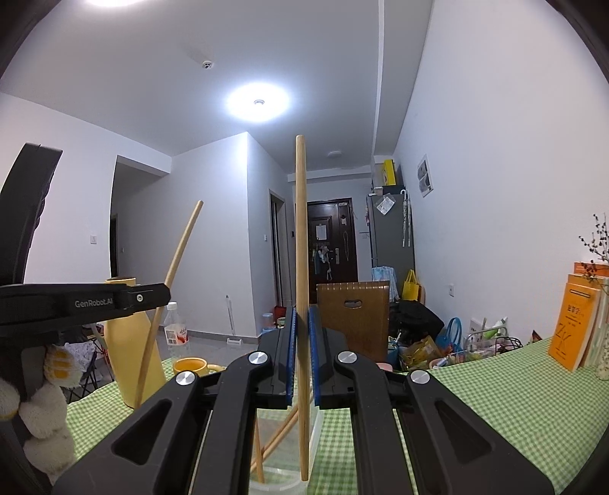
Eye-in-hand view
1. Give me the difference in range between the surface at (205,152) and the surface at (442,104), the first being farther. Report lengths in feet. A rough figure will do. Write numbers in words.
Six feet.
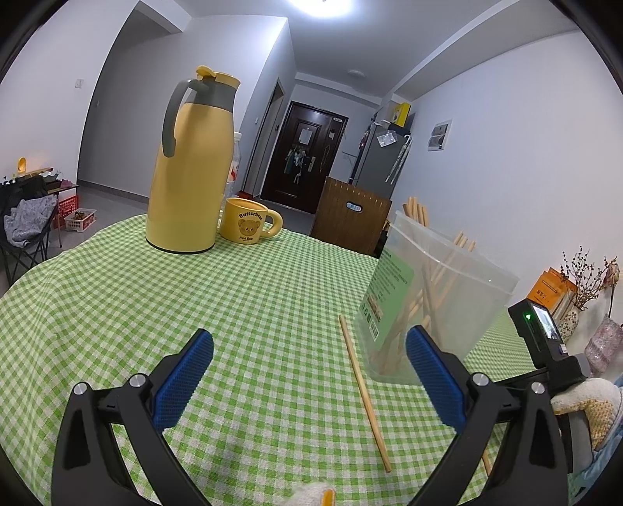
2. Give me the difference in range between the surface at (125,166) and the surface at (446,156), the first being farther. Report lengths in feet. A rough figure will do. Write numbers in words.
Two feet.
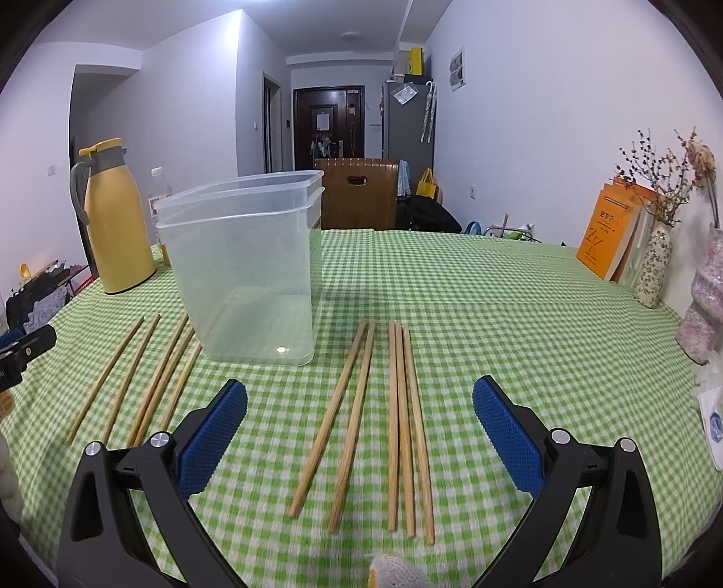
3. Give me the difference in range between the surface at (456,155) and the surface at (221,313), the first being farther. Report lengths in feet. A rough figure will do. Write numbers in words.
Six feet.
